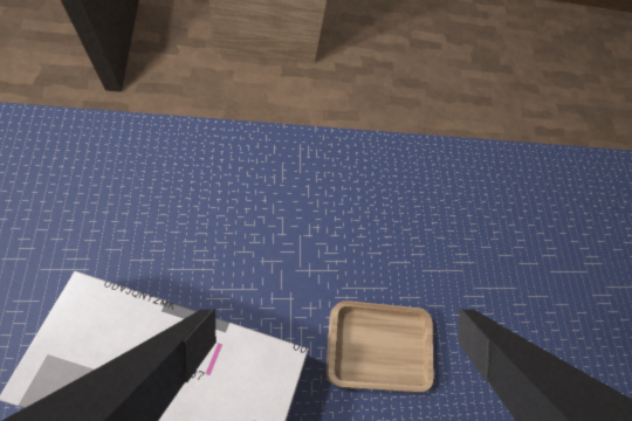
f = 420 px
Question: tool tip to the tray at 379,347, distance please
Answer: The tray at 379,347 sits 0.23 m from the gripper's fingertips.

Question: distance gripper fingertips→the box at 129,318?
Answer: Measured at the fingertips, my distance to the box at 129,318 is 0.21 m.

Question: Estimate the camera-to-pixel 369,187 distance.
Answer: From the viewpoint of this photo, pixel 369,187 is 0.43 m away.

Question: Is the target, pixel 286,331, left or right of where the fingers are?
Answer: To reach pixel 286,331, the hand has to go left.

